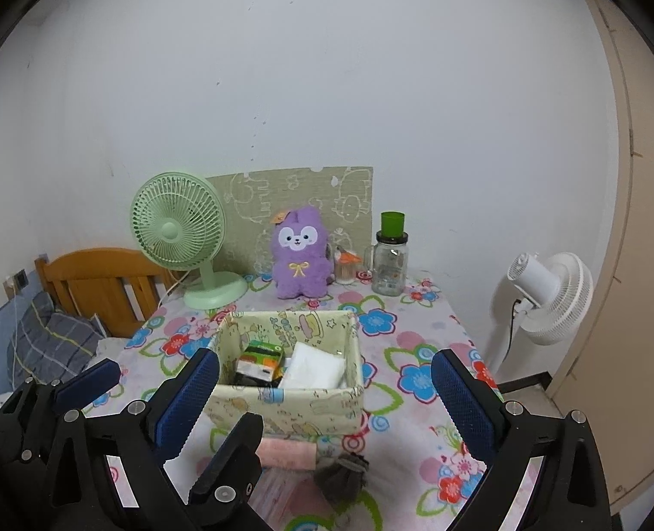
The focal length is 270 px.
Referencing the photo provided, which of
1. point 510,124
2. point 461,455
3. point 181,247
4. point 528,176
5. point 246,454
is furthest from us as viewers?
point 528,176

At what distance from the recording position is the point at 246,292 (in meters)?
0.643

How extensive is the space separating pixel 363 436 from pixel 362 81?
0.715 meters

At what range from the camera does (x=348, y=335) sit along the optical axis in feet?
1.192

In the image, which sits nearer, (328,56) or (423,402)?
(423,402)

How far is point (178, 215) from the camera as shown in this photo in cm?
44.2

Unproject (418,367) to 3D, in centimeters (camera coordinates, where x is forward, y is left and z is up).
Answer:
(38.9, -15.0, -16.5)

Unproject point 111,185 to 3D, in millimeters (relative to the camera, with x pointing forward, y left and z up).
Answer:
(614, 688, 265)

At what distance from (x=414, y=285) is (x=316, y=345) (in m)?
0.346

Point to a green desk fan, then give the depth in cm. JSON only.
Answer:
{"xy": [180, 240], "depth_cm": 46.2}

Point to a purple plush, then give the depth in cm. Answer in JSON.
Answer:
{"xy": [301, 255], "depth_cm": 59.2}

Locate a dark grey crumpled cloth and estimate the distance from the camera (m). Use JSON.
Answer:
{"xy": [342, 474], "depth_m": 0.210}

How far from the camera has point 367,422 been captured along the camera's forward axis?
304mm

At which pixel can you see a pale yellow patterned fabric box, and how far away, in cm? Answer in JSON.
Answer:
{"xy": [292, 401], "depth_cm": 24.9}

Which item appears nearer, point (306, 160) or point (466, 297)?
point (306, 160)

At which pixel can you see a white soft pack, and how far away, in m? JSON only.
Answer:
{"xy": [314, 371], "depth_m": 0.316}

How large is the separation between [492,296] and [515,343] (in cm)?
35.2

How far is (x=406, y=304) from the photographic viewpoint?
1.854ft

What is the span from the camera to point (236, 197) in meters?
0.656

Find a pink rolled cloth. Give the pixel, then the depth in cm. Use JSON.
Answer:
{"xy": [288, 453], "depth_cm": 25.6}

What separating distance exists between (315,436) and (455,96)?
790 millimetres

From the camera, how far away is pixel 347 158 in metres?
0.616

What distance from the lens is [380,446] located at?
26.7 centimetres
